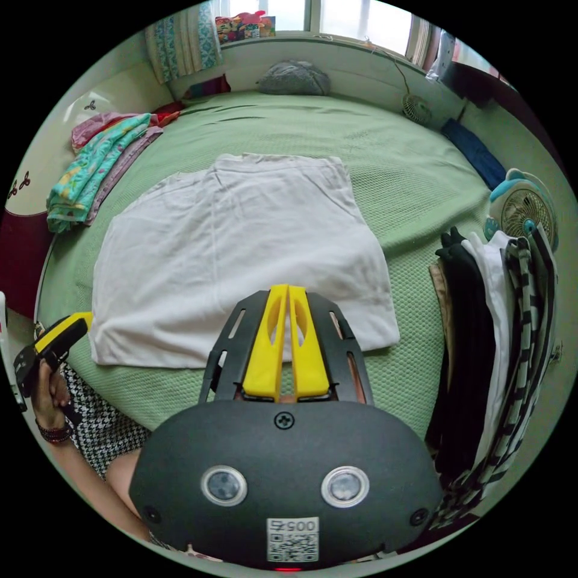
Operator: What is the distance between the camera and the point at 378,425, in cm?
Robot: Its depth is about 4.0 cm.
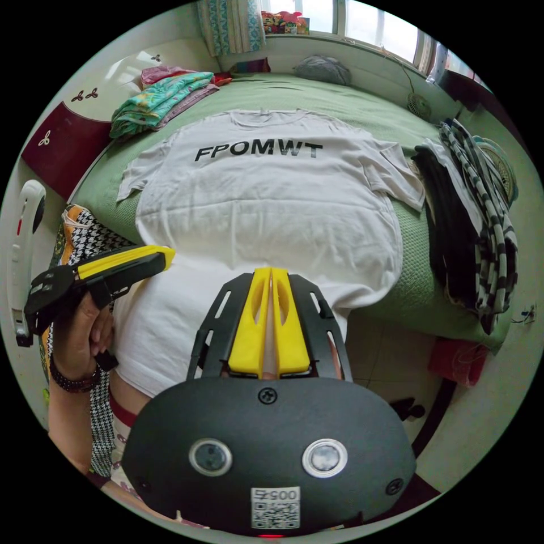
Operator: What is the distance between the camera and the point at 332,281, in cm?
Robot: Its depth is about 20.0 cm.
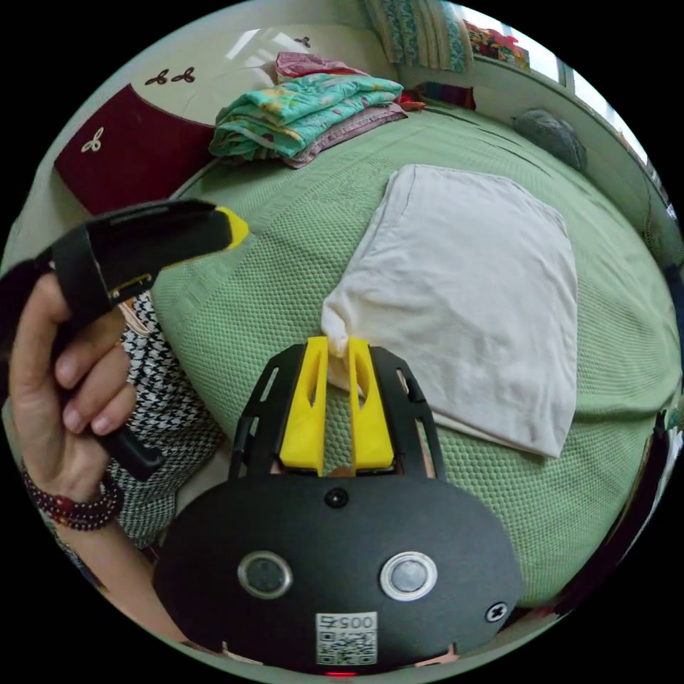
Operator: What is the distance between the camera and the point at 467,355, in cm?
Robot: Its depth is about 13.6 cm.
